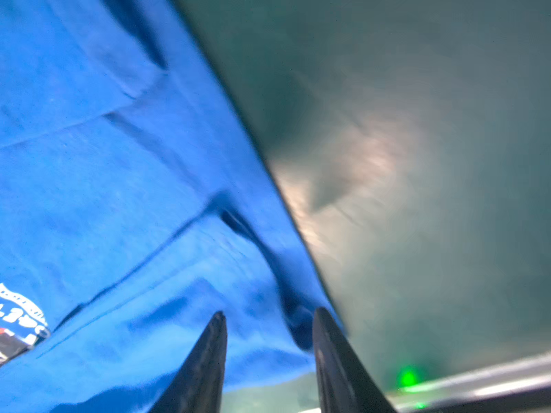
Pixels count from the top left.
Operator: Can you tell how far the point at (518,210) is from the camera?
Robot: The point at (518,210) sits about 11.2 cm away.
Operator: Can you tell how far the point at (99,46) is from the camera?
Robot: The point at (99,46) sits about 8.3 cm away.
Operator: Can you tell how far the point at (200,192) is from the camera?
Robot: The point at (200,192) sits about 11.7 cm away.
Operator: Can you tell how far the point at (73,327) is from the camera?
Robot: The point at (73,327) sits about 17.1 cm away.
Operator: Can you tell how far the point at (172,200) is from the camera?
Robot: The point at (172,200) sits about 11.9 cm away.
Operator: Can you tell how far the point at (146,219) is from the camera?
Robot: The point at (146,219) sits about 12.4 cm away.
